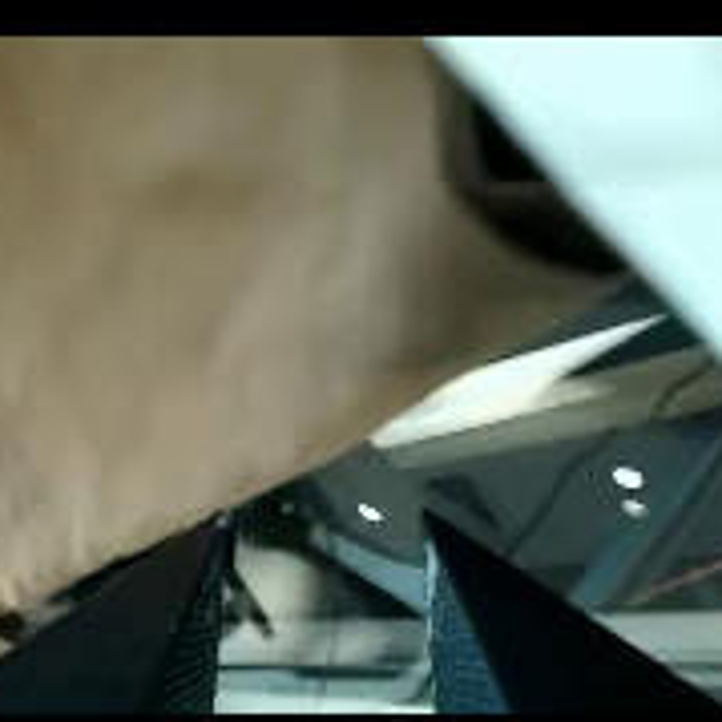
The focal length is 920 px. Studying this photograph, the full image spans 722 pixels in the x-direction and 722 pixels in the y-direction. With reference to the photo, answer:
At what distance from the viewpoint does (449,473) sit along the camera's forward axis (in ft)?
0.621

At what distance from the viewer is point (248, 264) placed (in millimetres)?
193

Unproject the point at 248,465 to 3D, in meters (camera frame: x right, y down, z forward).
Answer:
(-0.028, 0.026, 0.229)

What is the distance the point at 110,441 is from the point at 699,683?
0.166 m

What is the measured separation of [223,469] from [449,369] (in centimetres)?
8.5

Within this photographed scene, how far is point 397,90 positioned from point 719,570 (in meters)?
0.098

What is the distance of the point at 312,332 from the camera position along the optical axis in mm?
192

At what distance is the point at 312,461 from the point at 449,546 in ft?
0.228

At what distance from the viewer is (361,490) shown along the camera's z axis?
0.208 meters

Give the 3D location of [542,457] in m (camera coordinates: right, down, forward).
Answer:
(0.034, 0.018, 0.173)

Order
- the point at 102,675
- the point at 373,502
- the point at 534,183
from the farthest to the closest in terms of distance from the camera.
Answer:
the point at 373,502 → the point at 534,183 → the point at 102,675

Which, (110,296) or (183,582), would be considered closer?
(183,582)

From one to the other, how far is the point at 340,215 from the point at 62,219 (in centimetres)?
8.7

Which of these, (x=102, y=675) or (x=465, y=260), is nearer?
(x=102, y=675)

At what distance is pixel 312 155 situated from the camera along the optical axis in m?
0.169

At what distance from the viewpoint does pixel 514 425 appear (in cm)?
17.3

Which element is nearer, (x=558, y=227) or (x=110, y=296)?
(x=558, y=227)

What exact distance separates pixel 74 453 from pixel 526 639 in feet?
0.651

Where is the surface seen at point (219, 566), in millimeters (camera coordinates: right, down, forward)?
(-23, 34, 149)

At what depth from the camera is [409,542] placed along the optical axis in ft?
0.680

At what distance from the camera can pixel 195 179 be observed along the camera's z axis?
19.0 cm

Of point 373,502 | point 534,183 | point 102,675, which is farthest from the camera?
point 373,502

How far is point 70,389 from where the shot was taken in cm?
26.2
